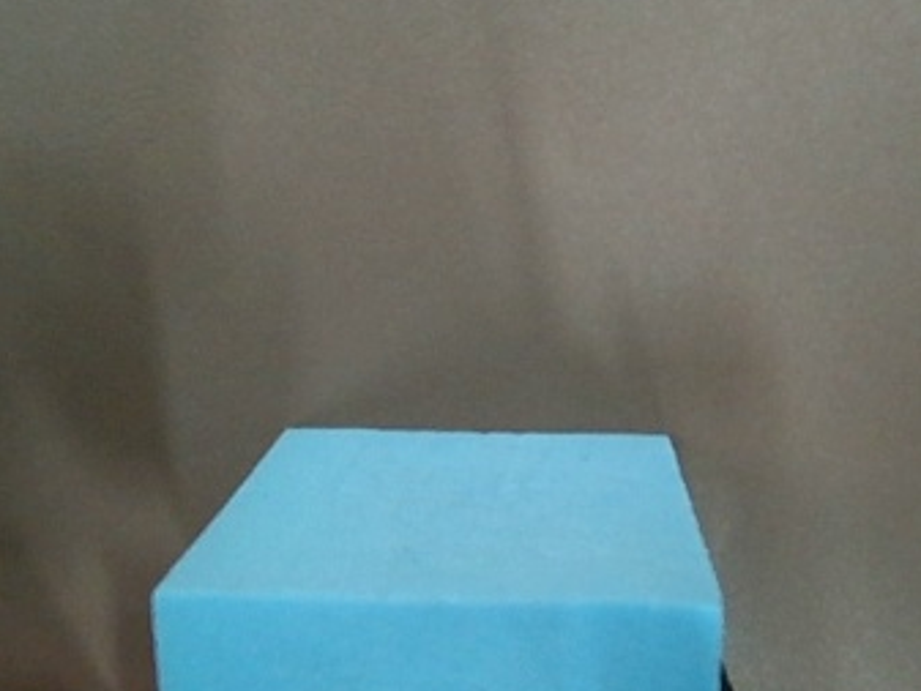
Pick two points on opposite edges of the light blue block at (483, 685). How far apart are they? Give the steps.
True size ≈ 5.7 cm
Opposite edges: (162, 685), (717, 685)
Size in the image = 717 - 162 = 555 px
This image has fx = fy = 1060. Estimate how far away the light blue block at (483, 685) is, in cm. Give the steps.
Distance = focal length × true size / size in the image = 1060 × 5.7 / 555 = 10.9 cm
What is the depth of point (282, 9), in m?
0.154
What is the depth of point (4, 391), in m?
0.167
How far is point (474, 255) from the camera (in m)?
0.161
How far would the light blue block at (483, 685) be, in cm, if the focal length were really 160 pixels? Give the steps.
Distance = focal length × true size / size in the image = 160 × 5.7 / 555 = 1.6 cm
